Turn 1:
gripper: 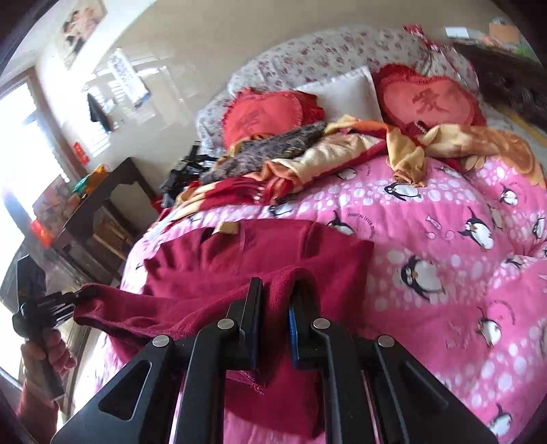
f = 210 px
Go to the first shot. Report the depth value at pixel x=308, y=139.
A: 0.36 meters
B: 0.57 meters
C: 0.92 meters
A
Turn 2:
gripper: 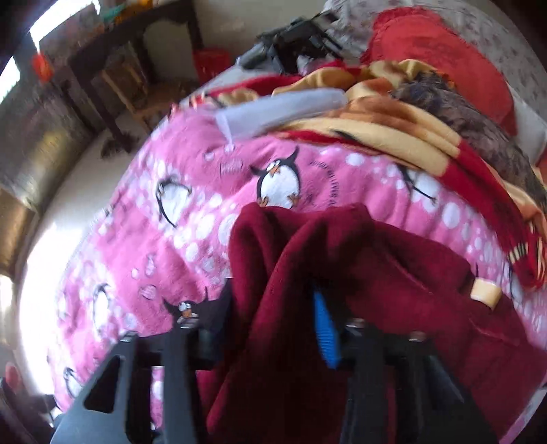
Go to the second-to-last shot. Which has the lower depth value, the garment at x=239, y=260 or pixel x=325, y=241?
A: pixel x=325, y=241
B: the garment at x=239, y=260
A
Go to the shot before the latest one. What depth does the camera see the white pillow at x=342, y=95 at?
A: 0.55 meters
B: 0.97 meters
A
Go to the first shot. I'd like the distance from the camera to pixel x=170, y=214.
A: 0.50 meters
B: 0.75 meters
A
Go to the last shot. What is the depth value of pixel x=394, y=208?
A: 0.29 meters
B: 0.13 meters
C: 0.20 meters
B
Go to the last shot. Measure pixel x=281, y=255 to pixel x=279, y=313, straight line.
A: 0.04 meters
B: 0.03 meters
B
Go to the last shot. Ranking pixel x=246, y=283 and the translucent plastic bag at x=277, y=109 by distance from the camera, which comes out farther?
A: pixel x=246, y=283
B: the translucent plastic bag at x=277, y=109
B
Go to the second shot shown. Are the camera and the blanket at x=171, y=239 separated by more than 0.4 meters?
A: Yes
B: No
B
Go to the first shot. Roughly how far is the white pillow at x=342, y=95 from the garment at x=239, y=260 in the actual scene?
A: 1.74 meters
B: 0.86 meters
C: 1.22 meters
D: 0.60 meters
D
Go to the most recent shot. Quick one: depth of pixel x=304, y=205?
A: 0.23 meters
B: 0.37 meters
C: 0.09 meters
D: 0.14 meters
D
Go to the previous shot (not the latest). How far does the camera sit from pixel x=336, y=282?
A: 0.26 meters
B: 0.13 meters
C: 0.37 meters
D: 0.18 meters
D
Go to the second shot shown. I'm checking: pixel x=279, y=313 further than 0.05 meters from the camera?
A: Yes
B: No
A
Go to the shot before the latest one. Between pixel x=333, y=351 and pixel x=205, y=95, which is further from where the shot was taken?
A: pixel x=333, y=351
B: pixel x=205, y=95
B
